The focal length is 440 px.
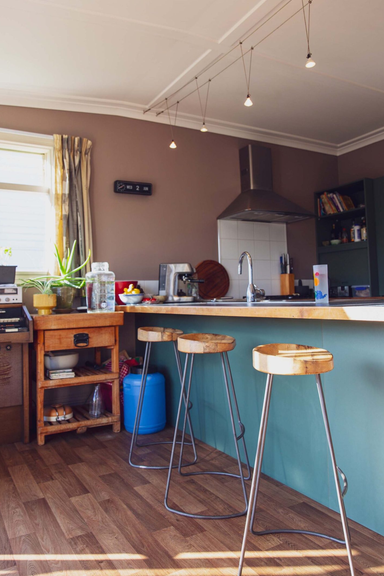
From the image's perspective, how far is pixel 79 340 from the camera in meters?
3.07

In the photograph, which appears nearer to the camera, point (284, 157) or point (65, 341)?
point (65, 341)

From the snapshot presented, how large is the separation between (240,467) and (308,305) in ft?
2.39

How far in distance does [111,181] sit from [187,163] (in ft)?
2.73

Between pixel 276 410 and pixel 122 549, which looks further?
pixel 276 410

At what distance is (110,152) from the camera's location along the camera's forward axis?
3.93m

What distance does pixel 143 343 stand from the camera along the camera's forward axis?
3.87 m

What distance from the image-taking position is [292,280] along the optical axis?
488 centimetres

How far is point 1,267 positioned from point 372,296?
347 centimetres

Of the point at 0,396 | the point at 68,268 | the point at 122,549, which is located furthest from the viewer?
the point at 68,268

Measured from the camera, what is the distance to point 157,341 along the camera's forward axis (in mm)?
2479

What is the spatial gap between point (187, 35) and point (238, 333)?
197cm

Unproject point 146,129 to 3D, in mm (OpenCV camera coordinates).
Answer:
(-433, -1495, 4123)

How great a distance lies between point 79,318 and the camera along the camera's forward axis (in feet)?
9.97

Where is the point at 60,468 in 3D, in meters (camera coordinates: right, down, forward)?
(-0.73, 0.99, 2.51)

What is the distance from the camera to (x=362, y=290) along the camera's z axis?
4.66 m

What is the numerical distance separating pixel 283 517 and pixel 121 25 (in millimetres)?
2841

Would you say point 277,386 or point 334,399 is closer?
point 334,399

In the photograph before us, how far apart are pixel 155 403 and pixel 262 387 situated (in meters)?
1.03

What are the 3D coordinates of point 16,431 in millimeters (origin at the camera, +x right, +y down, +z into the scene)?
(-1150, 939, 2969)

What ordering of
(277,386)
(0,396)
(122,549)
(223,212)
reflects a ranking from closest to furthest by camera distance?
1. (122,549)
2. (277,386)
3. (0,396)
4. (223,212)

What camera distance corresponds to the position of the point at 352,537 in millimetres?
1682

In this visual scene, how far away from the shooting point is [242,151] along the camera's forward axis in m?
4.60
